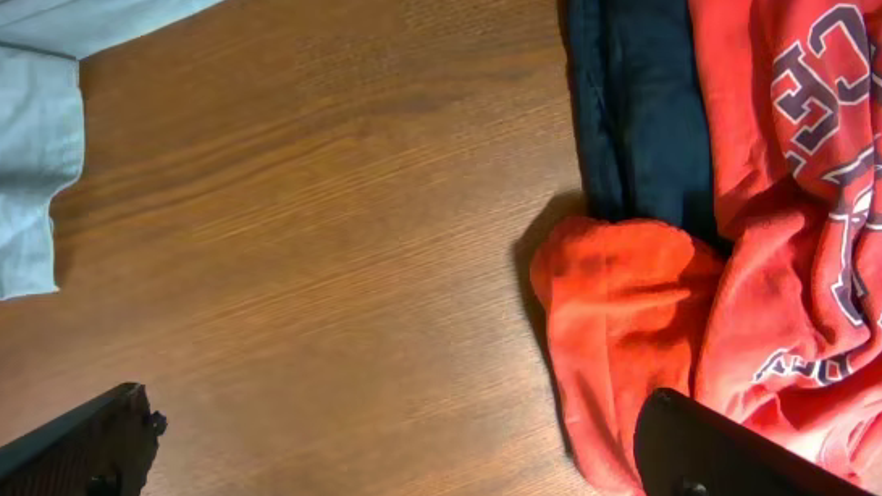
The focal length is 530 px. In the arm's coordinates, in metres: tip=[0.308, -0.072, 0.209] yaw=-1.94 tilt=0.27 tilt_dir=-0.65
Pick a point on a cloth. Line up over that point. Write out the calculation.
Cloth: pixel (642, 123)
Where the gripper would land: (368, 217)
Gap right in the image: about 0.150 m
Gap up in the image: about 0.055 m
Image right, in the arm's axes = (cos(yaw), sin(yaw)) = (cos(-1.94), sin(-1.94)) = (-0.361, -0.933)
Image up, in the arm's axes = (-sin(yaw), cos(yaw)) = (0.933, -0.361)
Move = gap right * image right + gap up * image up = 0.150 * (-0.361, -0.933) + 0.055 * (0.933, -0.361) = (-0.003, -0.160) m
New position = tip + move = (0.308, -0.072) + (-0.003, -0.160) = (0.305, -0.232) m
Distance to move = sqrt((-0.003)^2 + (-0.160)^2) = 0.160 m
Already lined up (within 0.02 m)? 0.160 >= 0.02, so no
